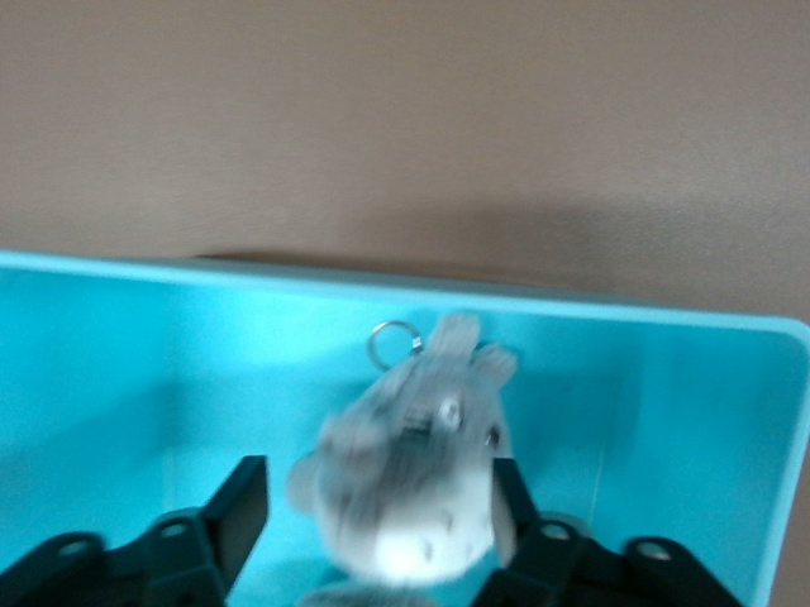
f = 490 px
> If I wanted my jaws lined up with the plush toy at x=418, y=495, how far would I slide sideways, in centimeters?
Right: 1.3 cm.
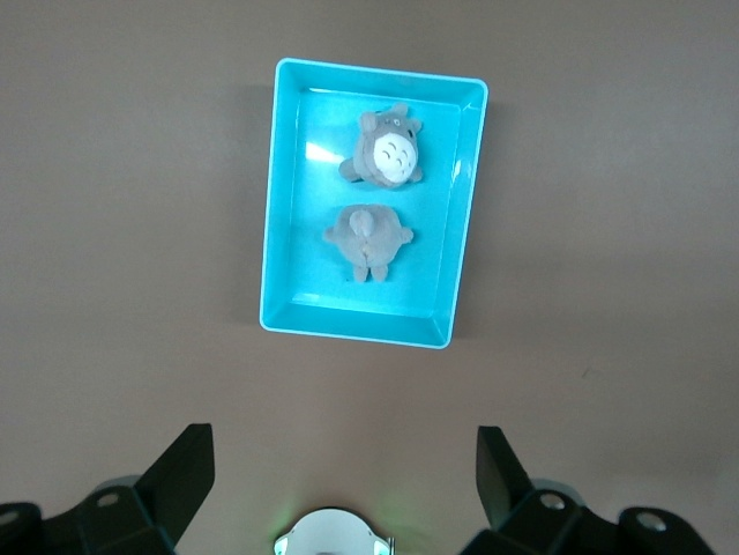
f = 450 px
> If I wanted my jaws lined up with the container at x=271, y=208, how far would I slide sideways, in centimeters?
Left: 11.4 cm.
